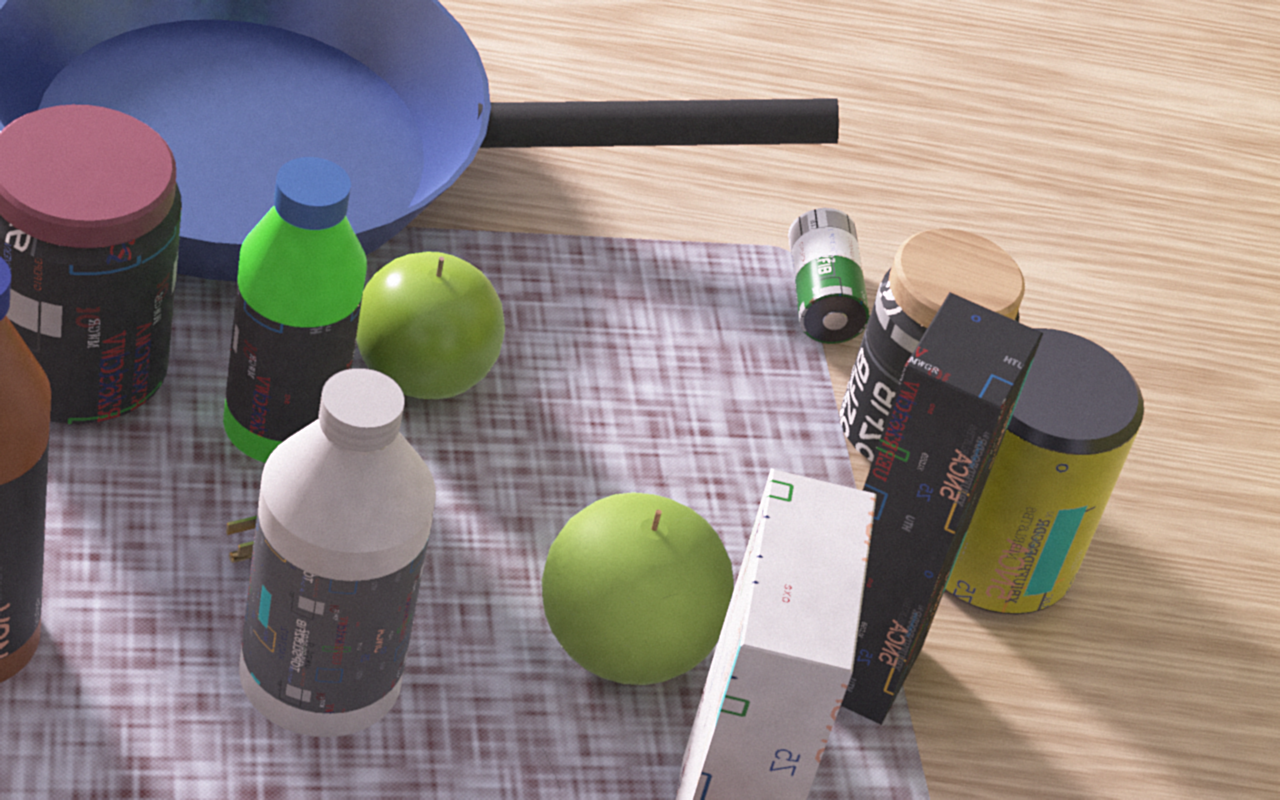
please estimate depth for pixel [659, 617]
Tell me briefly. Looking through the camera, pixel [659, 617] is about 1114 millimeters away.
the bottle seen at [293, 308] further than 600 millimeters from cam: Yep
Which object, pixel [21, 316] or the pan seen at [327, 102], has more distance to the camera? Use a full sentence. Of pixel [21, 316] and the pan seen at [327, 102], the one with the larger depth is the pan seen at [327, 102].
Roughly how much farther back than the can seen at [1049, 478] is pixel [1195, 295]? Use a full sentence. Taking the can seen at [1049, 478] as the reference, pixel [1195, 295] is farther away by 243 millimeters.
